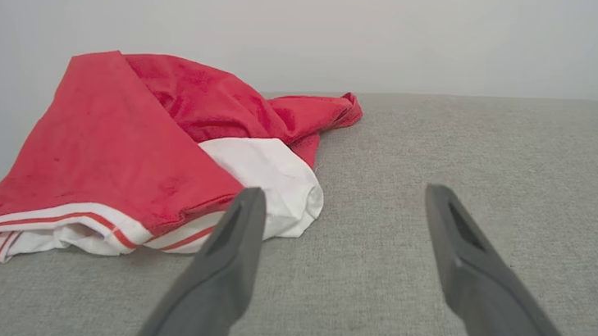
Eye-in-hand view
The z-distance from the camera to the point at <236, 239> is 87mm.
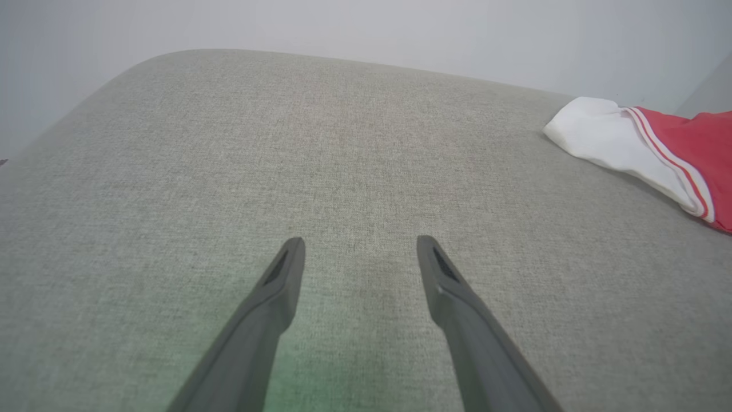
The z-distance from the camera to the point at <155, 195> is 161mm.
